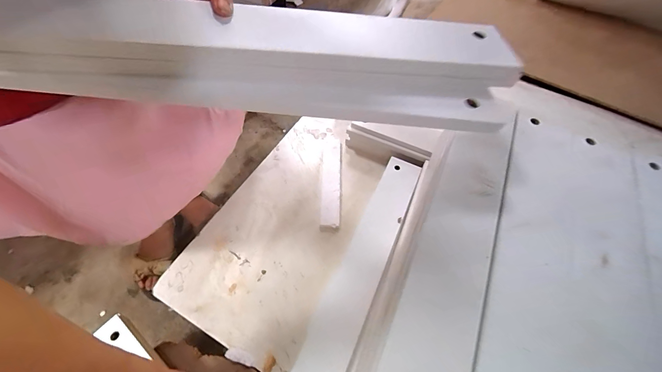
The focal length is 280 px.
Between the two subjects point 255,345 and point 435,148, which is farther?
point 435,148

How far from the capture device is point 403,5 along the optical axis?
1674 mm

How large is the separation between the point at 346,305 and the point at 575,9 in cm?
141.3

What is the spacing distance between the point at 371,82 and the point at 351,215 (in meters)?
0.464

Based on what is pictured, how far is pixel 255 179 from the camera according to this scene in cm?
75.3

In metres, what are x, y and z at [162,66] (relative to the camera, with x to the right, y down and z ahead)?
(-0.151, -0.107, 0.254)

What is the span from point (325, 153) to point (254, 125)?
373 mm

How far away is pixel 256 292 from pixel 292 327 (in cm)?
10.3

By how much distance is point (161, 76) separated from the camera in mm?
254

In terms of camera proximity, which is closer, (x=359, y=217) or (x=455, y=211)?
(x=455, y=211)

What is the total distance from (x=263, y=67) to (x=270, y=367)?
51.0 cm

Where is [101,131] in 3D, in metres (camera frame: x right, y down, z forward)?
(-0.312, -0.073, 0.385)

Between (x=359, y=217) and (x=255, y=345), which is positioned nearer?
(x=255, y=345)

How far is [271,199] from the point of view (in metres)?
0.724

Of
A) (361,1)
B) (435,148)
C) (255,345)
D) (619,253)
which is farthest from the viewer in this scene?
(361,1)

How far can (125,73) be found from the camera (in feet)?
0.822

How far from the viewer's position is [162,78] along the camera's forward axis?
0.254m

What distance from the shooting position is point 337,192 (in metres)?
0.717

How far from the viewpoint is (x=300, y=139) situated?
0.844 metres

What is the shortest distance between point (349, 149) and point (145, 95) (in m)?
0.609

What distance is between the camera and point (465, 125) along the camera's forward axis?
0.894 feet

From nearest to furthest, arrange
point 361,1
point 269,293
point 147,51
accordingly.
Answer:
point 147,51
point 269,293
point 361,1

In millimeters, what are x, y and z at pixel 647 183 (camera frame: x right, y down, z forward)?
(454, -3, 406)
